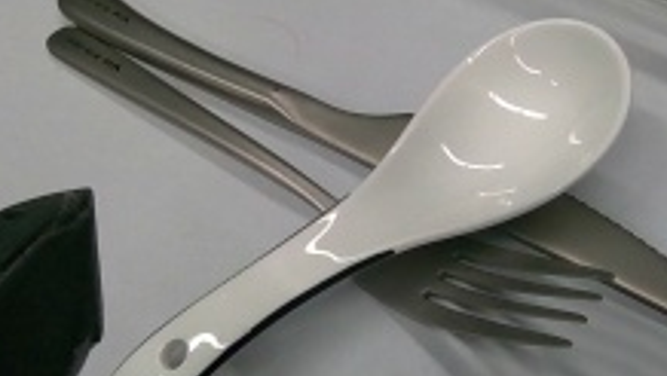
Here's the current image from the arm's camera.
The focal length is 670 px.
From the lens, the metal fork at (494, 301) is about 6 in away.
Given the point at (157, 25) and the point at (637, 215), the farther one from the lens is the point at (157, 25).
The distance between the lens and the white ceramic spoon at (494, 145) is 6 in.
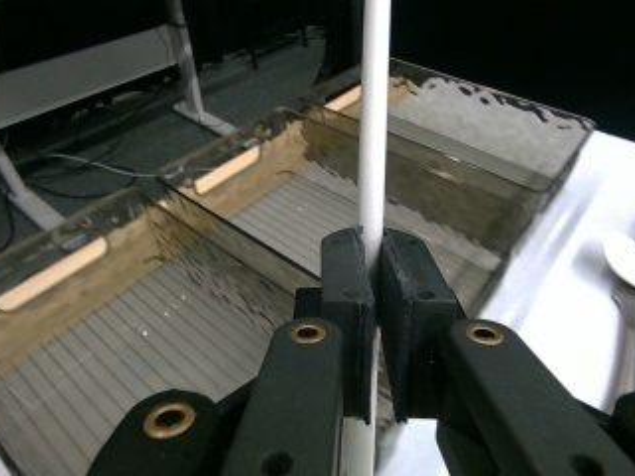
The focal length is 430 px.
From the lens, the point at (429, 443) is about 11 in away.
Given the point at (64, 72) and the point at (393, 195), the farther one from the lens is the point at (64, 72).
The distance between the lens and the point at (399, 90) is 22 in.
